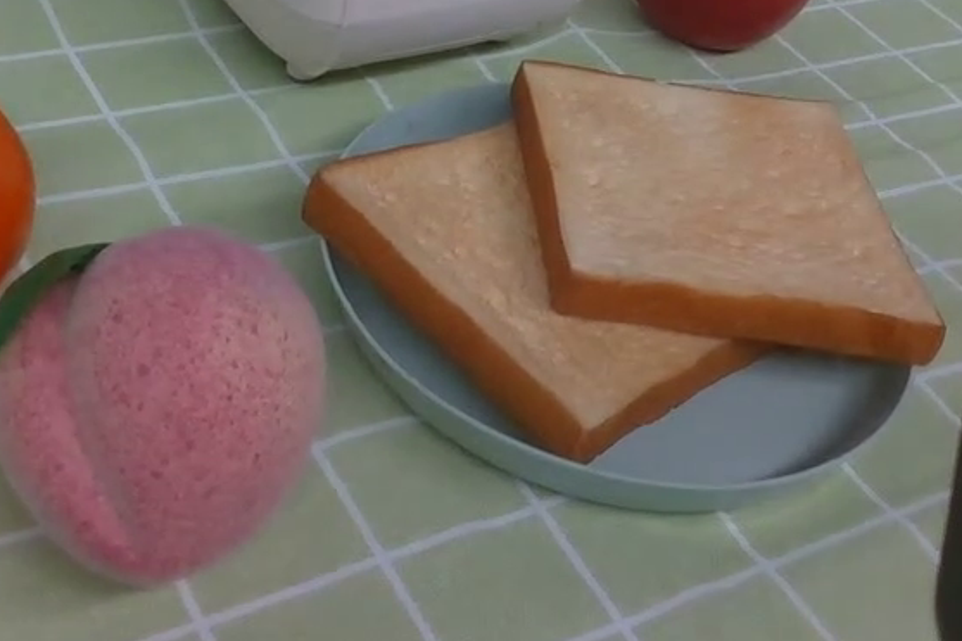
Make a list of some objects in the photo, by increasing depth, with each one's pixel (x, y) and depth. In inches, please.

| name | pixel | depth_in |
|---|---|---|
| bread slice | [446, 230] | 17.6 |
| gray plate | [774, 425] | 17.8 |
| bread slice | [722, 213] | 18.6 |

